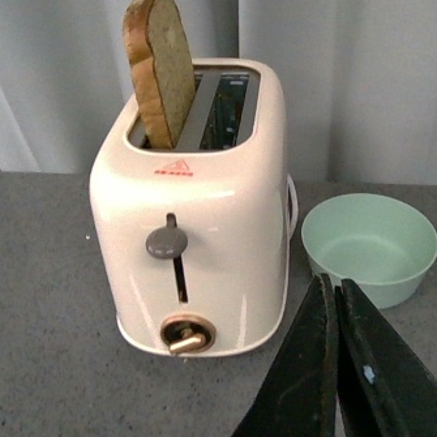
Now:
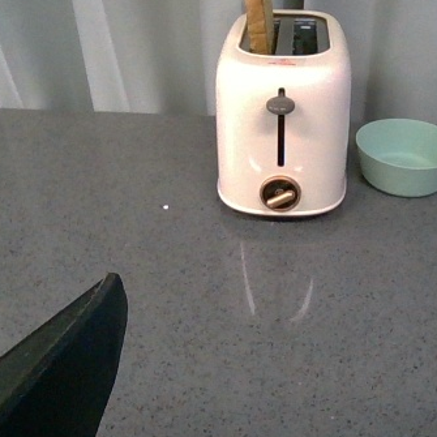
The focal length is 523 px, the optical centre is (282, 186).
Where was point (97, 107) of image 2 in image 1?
[1, 165]
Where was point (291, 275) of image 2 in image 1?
out of view
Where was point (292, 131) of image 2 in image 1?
[193, 263]
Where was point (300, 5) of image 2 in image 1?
[236, 47]
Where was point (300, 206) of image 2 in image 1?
[217, 346]
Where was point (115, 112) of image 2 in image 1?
[22, 173]
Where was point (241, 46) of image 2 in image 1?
[131, 135]
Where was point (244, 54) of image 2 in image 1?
[130, 152]
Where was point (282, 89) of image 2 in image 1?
[172, 215]
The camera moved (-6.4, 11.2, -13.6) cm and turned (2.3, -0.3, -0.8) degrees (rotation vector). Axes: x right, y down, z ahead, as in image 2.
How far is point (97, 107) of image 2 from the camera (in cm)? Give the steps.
Same point in image 1: (1, 165)
Lens distortion: small
With the camera's turn undone = (1, 165) rotated by (-2.3, 0.3, 0.8) degrees = (5, 182)
Shift in x = 5 - 97 = -92 px
Pixels from centre = 5 - 282 = -277 px
Depth = (focal length * move right - pixels from centre * move ahead) / shift = (523 * (-6.4) - (-277) * (-13.6)) / (-92) = (-3347.2 - 3767.2) / (-92) = -7114.4 / (-92) = 77.3 cm
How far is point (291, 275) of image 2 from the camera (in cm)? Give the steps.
Same point in image 1: out of view, so can't triangulate
Estimated depth ≈ 46.6 cm
